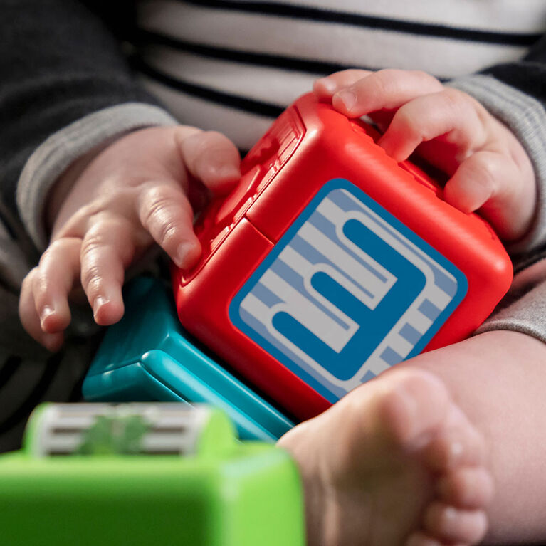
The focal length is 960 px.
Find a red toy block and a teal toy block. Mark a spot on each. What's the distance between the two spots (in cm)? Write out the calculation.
Red toy block: pixel (332, 262), depth ≈ 22.2 cm
Teal toy block: pixel (172, 366), depth ≈ 22.1 cm
Gap in the image plane ≈ 4.4 cm
Depth gap = 22.2 − 22.1 = 0.1 cm
Distance = √(gap in the image plane² + depth gap²) = √(4.4² + 0.1²) = 4.4 cm
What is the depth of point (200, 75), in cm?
33.3
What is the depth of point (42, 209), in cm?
30.2
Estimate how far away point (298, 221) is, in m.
0.22
